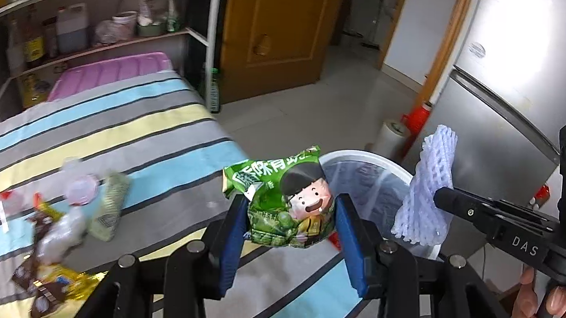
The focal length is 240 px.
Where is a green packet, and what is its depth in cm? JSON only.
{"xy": [290, 206], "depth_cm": 10.8}
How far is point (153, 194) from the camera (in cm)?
22.3
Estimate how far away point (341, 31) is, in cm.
285.1
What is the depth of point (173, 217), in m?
0.210
